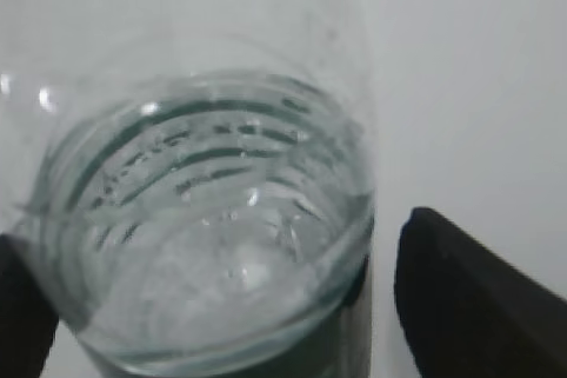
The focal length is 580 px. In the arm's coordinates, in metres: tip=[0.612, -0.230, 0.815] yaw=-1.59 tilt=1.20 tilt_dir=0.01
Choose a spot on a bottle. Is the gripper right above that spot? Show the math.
Bottle: at (161, 47)
Spot straight below the gripper: (244, 352)
Gap right in the image: about -0.038 m
Gap up in the image: about 0.175 m
Image right, in the arm's axes = (cos(yaw), sin(yaw)) = (cos(-1.59), sin(-1.59)) = (-0.019, -1.000)
Image up, in the arm's axes = (-sin(yaw), cos(yaw)) = (1.000, -0.019)
Move = gap right * image right + gap up * image up = -0.038 * (-0.019, -1.000) + 0.175 * (1.000, -0.019) = (0.176, 0.035) m
Target = tip + move = (0.612, -0.230) + (0.176, 0.035) = (0.788, -0.195) m
Distance to move = sqrt(0.176^2 + 0.035^2) = 0.179 m
Lined up (within 0.02 m)? 0.179 >= 0.02, so no
